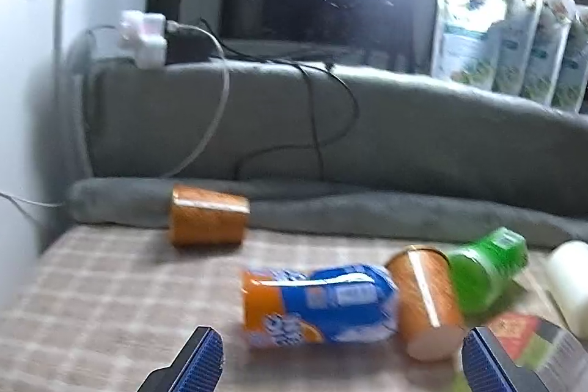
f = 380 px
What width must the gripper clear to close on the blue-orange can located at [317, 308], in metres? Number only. 0.058
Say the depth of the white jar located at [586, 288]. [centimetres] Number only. 31.9
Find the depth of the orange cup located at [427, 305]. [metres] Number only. 0.287
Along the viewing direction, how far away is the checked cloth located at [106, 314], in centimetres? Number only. 29.0
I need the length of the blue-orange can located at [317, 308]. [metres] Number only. 0.117
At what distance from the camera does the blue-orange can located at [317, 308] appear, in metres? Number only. 0.275
